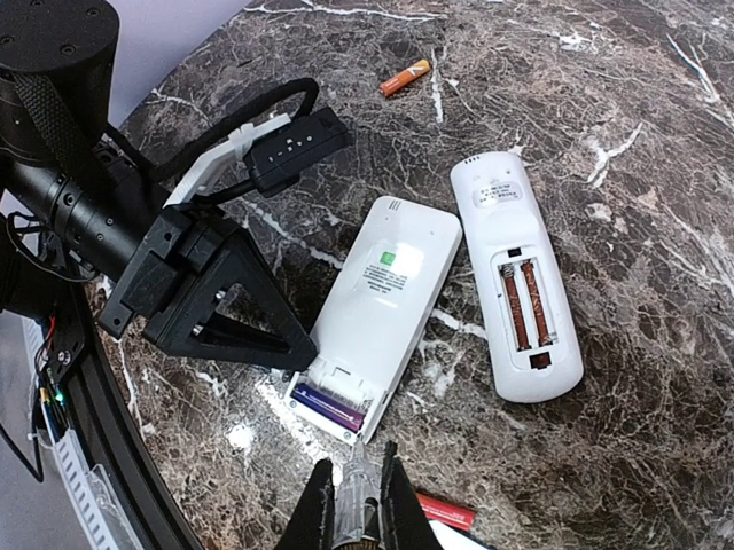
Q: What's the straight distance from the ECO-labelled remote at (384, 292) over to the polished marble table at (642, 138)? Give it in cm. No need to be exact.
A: Approximately 20 centimetres
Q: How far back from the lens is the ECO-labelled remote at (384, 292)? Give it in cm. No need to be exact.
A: Approximately 21 centimetres
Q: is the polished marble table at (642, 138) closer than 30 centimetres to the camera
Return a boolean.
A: True
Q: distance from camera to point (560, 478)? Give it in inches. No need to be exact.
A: Approximately 6 inches
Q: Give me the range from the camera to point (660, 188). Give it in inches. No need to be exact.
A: Approximately 7 inches
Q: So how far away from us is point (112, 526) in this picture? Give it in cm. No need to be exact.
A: Approximately 23 centimetres
